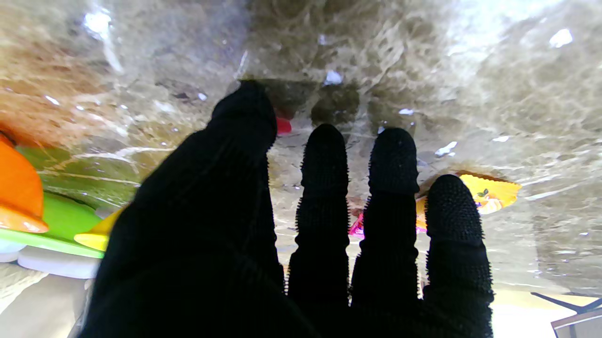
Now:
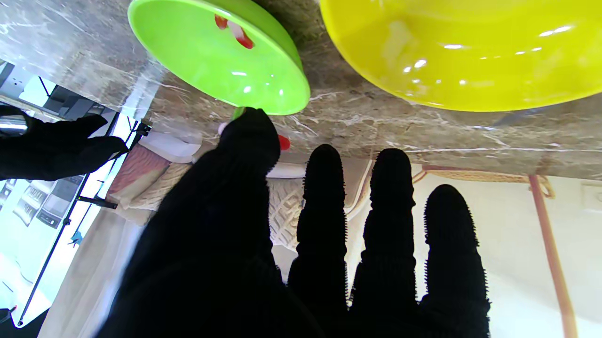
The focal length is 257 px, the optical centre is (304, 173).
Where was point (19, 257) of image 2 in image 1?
out of view
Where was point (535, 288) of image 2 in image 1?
out of view
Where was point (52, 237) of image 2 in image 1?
out of view
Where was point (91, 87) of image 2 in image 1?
out of view
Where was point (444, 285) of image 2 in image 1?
on the gripper
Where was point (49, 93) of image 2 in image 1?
out of view
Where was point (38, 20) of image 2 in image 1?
out of view
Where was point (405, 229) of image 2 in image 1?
on the gripper
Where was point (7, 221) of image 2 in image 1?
out of view
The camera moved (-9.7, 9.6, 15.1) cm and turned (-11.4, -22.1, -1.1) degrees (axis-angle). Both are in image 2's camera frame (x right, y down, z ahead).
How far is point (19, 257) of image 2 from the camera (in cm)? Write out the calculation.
In image 1: out of view, so can't triangulate
Depth by eye: about 180.7 cm
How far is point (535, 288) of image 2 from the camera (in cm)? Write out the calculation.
In image 1: out of view, so can't triangulate
Depth by eye: about 28.9 cm
